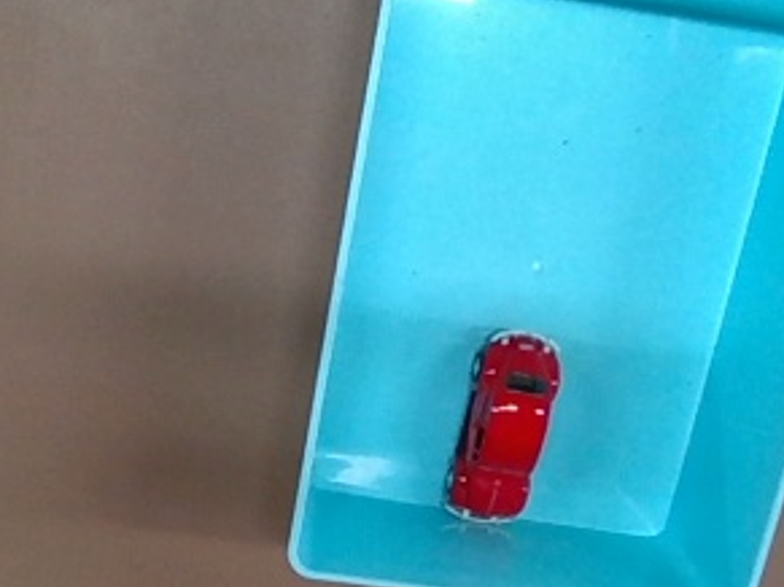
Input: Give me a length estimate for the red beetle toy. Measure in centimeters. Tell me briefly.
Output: around 10.8 centimeters
